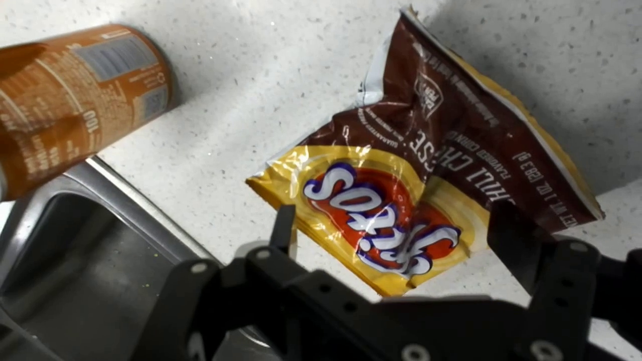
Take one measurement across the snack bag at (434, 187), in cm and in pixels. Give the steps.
Physical span ~ 12.4 cm
Edge pixels: (356, 273), (516, 98)
Span in pixels = sqrt((516 - 356)**2 + (273 - 98)**2) = 237 px
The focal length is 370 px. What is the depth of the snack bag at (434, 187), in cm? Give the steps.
Depth = focal length * physical span / span in pixels = 370 * 12.4 / 237 = 19.4 cm
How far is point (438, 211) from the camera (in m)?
0.184
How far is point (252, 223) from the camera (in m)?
0.260
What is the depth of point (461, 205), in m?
0.178
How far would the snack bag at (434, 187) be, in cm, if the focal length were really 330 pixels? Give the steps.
Depth = focal length * physical span / span in pixels = 330 * 12.4 / 237 = 17.3 cm
